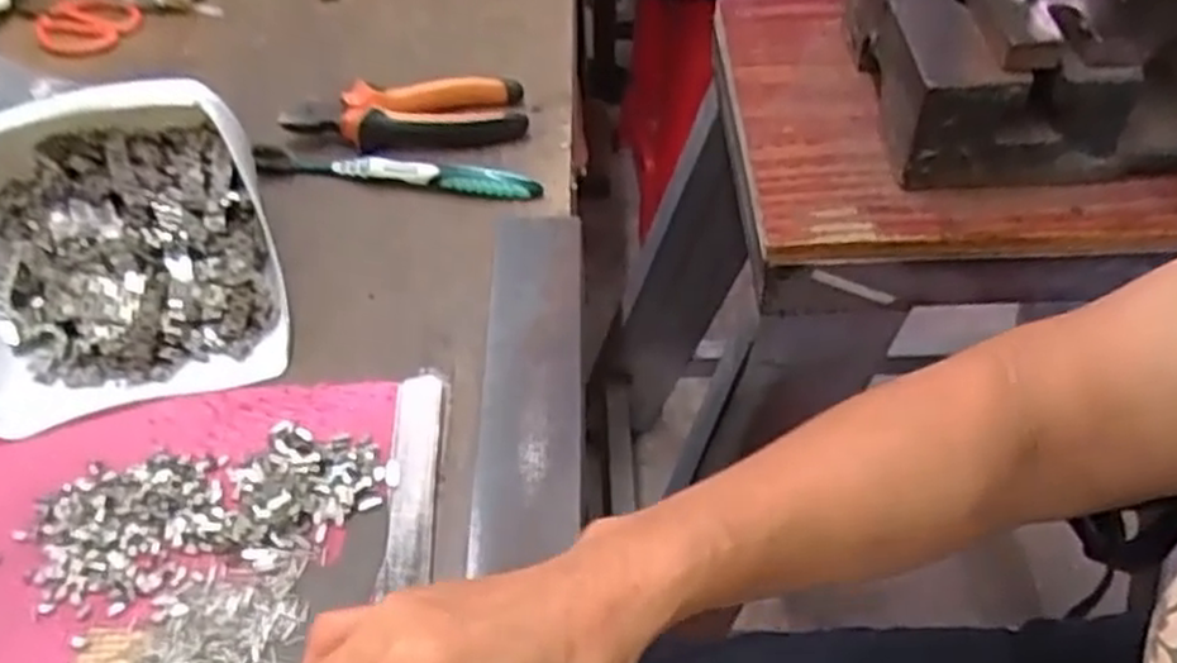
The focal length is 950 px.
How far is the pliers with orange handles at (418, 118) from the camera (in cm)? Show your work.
Edge pixels: (277, 121), (522, 110)
Actual size ≈ 15.7 cm
Apparent size = √((522 − 277)² + (121 − 110)²) = 245 px
Depth = focal length × actual size / apparent size = 950 × 15.7 / 245 = 60.9 cm
